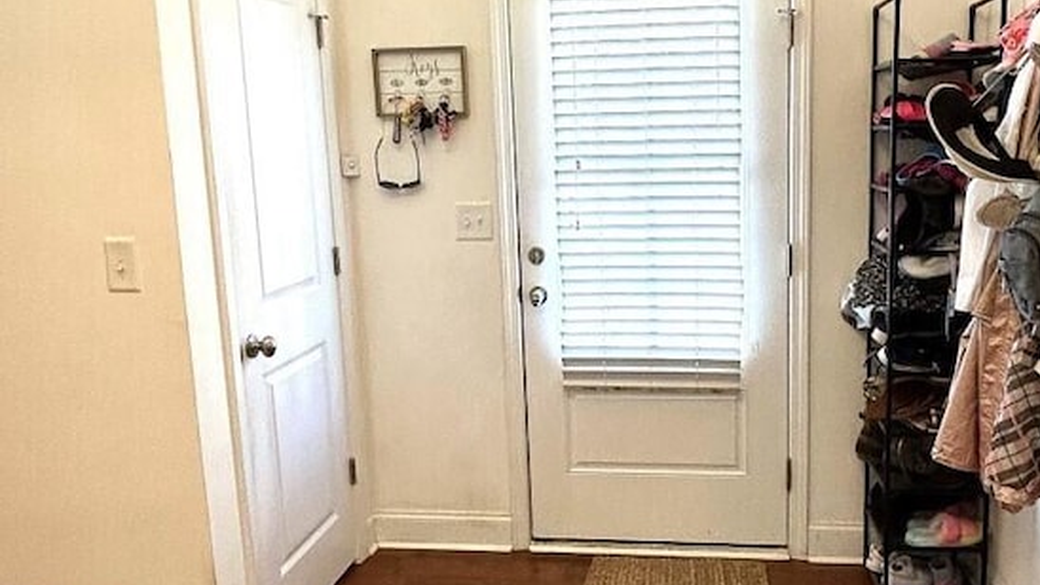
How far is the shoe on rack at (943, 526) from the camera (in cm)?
255.5
